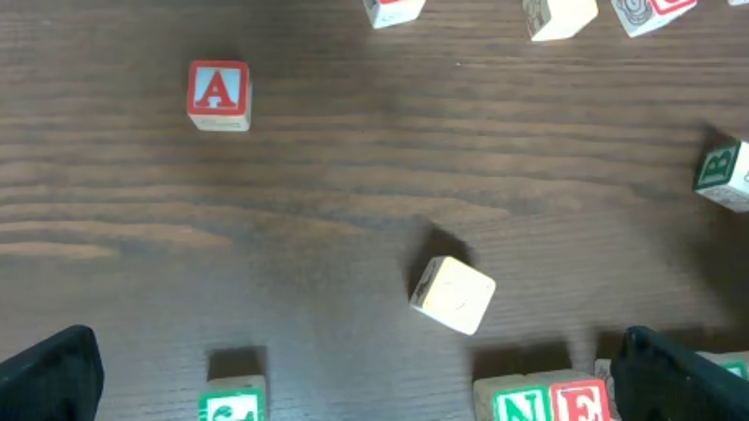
The sideways correction needed to align the end effector with the block seen at (453, 294) is 2.0 inches right.
The sideways correction needed to align the end effector with the green-lettered cube seen at (739, 177) is 8.7 inches right.
Depth-wise, along the approach, the green-lettered cube seen at (739, 177) lies in front of the fingers by 7.8 inches.
Along the gripper's pointing direction, the block seen at (453, 294) lies ahead of the fingertips by 5.7 inches.
